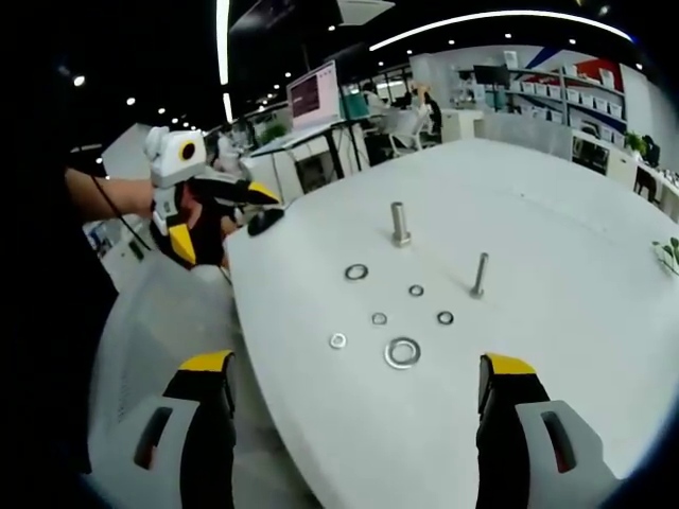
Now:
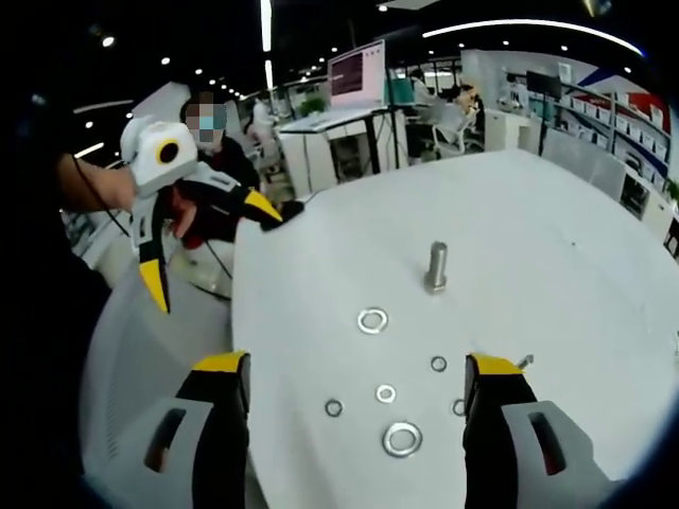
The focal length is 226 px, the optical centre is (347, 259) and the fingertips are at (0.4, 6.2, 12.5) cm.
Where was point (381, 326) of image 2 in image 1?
[363, 274]
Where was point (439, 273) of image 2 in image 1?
[402, 226]
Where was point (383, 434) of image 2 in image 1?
[384, 351]
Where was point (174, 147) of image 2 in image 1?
[192, 147]
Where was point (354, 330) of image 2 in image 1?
[341, 280]
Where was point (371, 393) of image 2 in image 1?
[367, 321]
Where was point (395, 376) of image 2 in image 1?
[383, 306]
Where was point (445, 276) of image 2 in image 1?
[408, 231]
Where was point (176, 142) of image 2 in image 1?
[194, 143]
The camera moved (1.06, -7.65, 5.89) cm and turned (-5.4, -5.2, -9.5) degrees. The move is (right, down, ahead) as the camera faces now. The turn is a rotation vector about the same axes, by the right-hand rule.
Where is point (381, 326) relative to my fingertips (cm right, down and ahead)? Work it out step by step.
Same point in image 1: (363, 274)
Lens distortion: small
Without the rotation = (363, 274) rotated by (5.4, 5.2, 9.5) degrees = (383, 257)
Disparity in y = 257 - 326 = -69 px
Pixels from centre = 257 - 259 = -2 px
Depth = (focal length · move down - pixels from centre · move ahead) / disparity = (226 · (-7.65) - (-2) · 5.89) / (-69) = (-1728.9 - (-11.78)) / (-69) = -1717.12 / (-69) = 24.9 cm
Right of the camera ≈ 3.8 cm
Down from the camera ≈ 7.6 cm
From the fingertips = (right, down, depth) - fingertips = (3.8, 7.6, 24.9) - (0.4, 6.2, 12.5) = (3.4, 1.4, 12.4) cm
Is that point where the fingertips would close? no
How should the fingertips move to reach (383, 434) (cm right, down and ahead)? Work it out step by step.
Same point in image 1: (384, 351)
Lens distortion: too large to triangulate
Depth ≈ 15.3 cm
Right of the camera ≈ 3.1 cm
Down from the camera ≈ 15.4 cm
From the fingertips = (right, down, depth) - fingertips = (3.1, 15.4, 15.3) - (0.4, 6.2, 12.5) = (2.7, 9.2, 2.8) cm
Is that point where the fingertips would close? no
